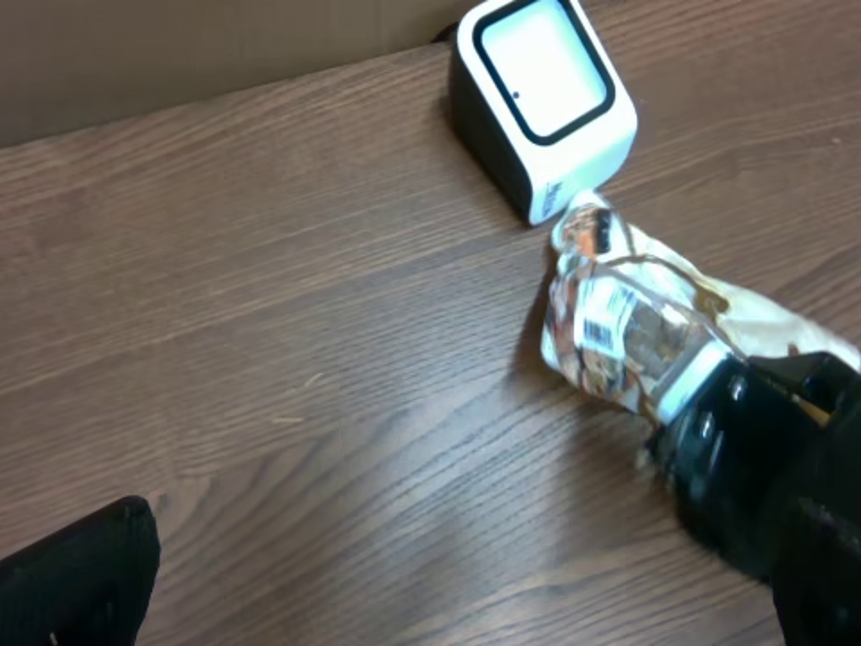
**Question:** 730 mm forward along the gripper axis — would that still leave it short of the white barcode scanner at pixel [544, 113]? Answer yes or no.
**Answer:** No.

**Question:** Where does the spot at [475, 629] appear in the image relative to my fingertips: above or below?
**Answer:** Below.

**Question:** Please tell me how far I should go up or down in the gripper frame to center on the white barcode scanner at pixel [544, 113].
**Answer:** 32 mm up.

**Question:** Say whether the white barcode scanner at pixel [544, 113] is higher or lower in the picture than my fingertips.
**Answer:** Higher.

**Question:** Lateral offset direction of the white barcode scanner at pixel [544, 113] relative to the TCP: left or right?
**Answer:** Right.

